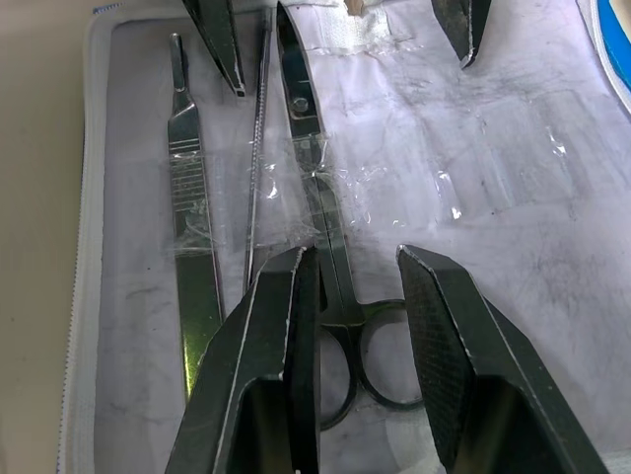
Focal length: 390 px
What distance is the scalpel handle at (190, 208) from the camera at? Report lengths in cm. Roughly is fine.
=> 10 centimeters from the camera.
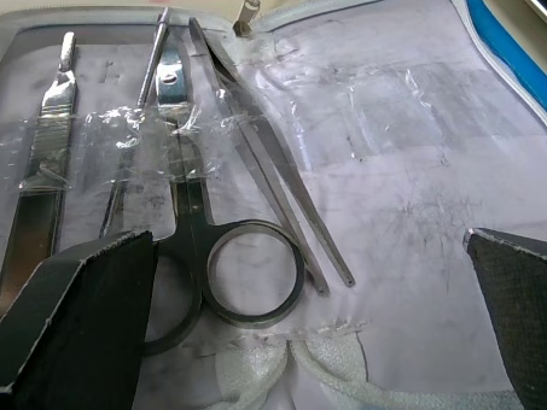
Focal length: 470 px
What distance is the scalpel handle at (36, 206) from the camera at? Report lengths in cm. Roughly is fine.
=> 11 centimeters from the camera.
